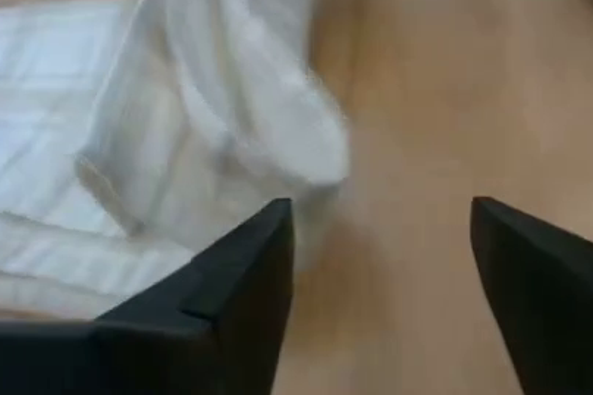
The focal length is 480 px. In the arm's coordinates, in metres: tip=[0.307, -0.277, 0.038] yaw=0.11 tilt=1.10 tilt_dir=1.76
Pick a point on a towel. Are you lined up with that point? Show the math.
Towel: at (37, 137)
Going straight down, the gripper lands at: (393, 310)
Error right in the picture ≈ -0.165 m
Error up in the picture ≈ 0.096 m
Picture right, in the arm's axes = (cos(yaw), sin(yaw)) = (cos(0.11), sin(0.11)) = (0.994, 0.110)
Picture up, in the arm's axes = (-sin(yaw), cos(yaw)) = (-0.110, 0.994)
Move = error right × picture right + error up × picture up = -0.165 × (0.994, 0.110) + 0.096 × (-0.110, 0.994) = (-0.175, 0.077) m
New position = tip + move = (0.307, -0.277) + (-0.175, 0.077) = (0.132, -0.200) m
Distance to move = √((-0.175)² + 0.077²) = 0.191 m
Lined up (within 0.02 m)? 0.191 ≥ 0.02, so no
